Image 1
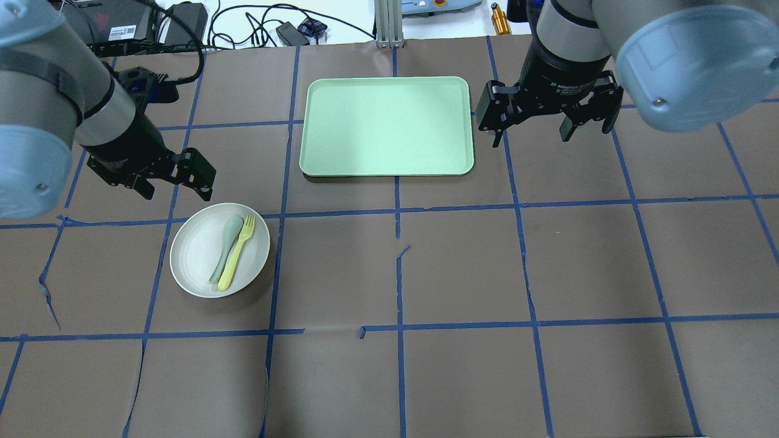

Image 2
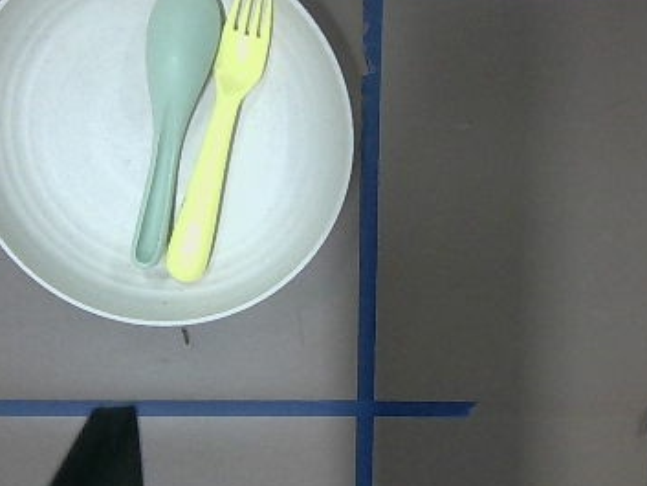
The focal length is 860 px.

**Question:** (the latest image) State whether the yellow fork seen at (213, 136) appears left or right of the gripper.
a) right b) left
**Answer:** b

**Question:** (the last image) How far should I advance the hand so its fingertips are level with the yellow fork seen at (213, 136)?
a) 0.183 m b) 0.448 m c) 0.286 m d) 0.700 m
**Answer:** c

